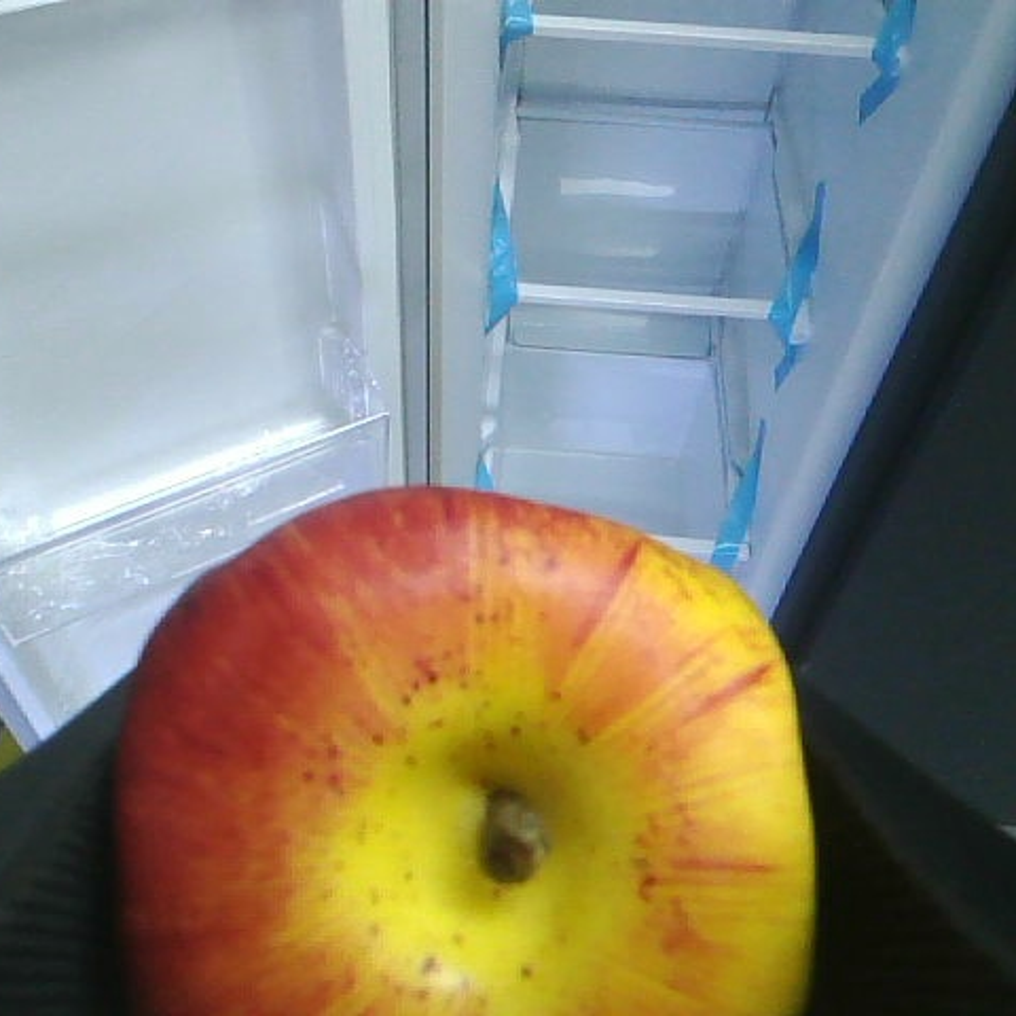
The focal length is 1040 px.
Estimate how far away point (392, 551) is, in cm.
9.3
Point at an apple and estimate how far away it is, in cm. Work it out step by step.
Position in the image: (460, 746)
Endpoints: (119, 751), (799, 751)
Size in pixels = 799 - 119 = 680 px
Actual size ≈ 5.9 cm
Depth = focal length * actual size / size in pixels = 1040 * 5.9 / 680 = 9.0 cm
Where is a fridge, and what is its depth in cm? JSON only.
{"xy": [168, 276], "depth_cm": 62.1}
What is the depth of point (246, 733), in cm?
8.7
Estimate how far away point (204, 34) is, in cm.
53.1
